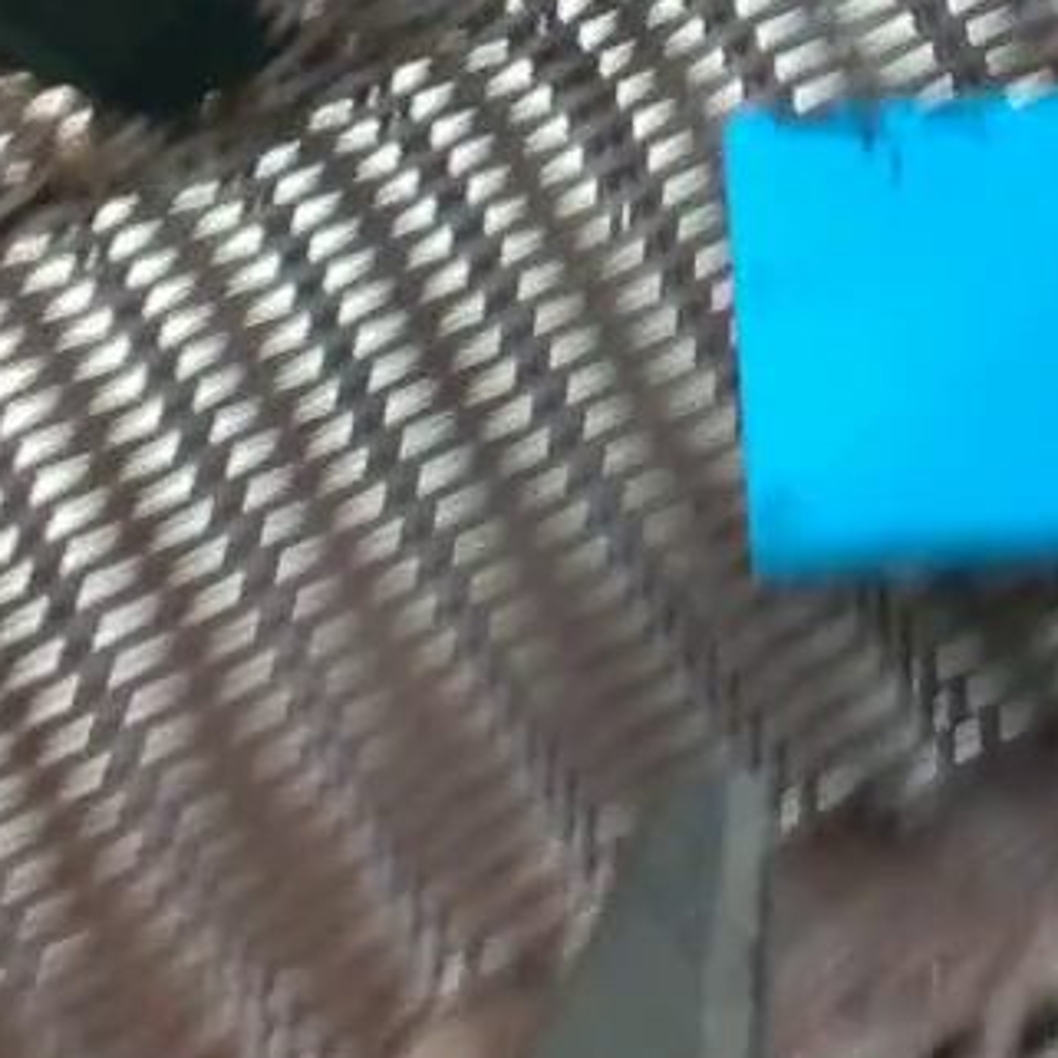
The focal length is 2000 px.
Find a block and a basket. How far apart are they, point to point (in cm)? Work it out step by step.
Block: at (967, 327), depth ~ 21.7 cm
Basket: at (212, 512), depth ~ 34.4 cm
Difference across the image ~ 11.4 cm
Depth difference = 34.4 - 21.7 = 12.7 cm
Straight-line distance = sqrt(difference across the image**2 + depth difference**2) = sqrt(11.4**2 + 12.7**2) = 17.1 cm
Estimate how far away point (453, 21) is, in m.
0.365
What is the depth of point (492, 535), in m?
0.341
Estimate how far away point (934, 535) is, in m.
0.213
